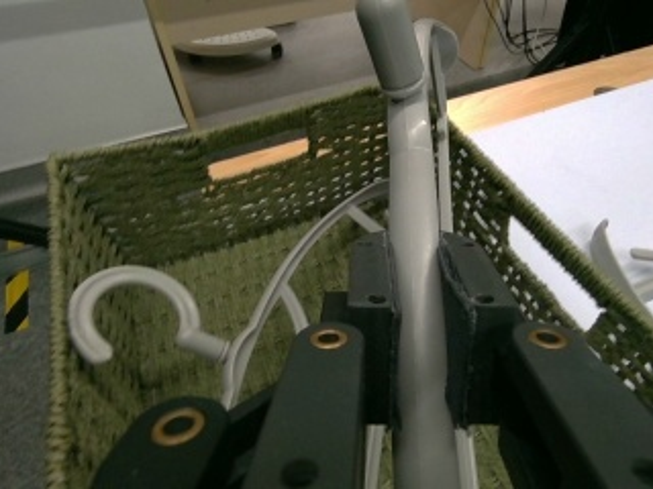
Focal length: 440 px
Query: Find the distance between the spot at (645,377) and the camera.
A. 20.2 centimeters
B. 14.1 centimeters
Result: A. 20.2 centimeters
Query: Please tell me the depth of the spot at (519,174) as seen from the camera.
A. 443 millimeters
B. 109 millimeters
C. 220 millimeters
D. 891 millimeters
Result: A. 443 millimeters
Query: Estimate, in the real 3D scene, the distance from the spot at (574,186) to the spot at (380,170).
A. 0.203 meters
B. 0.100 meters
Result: A. 0.203 meters
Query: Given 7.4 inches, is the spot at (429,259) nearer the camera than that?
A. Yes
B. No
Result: A. Yes
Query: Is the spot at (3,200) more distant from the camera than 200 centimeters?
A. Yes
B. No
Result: B. No
